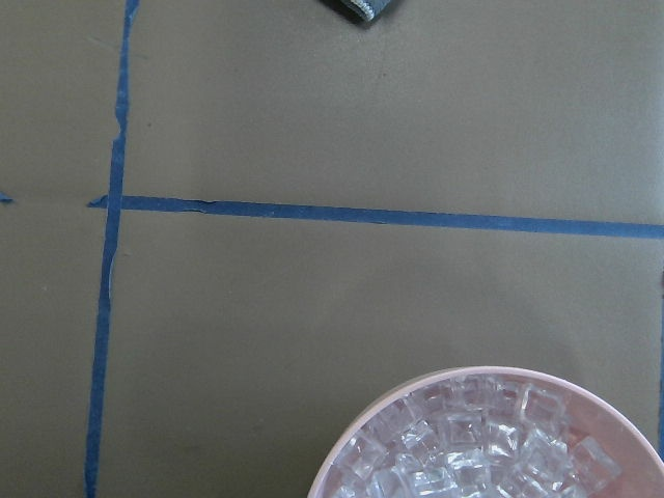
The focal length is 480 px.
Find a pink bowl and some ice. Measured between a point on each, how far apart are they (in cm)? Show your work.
Pink bowl: pixel (596, 417), depth ~ 26.0 cm
Ice: pixel (596, 469), depth ~ 28.0 cm
Offset in the image plane ~ 4.0 cm
Depth offset = 28.0 - 26.0 = 2.0 cm
Total distance = sqrt(offset in the image plane**2 + depth offset**2) = sqrt(4.0**2 + 2.0**2) = 4.5 cm
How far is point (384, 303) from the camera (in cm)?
34.4
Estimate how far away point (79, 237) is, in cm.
34.6
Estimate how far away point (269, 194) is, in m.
0.348
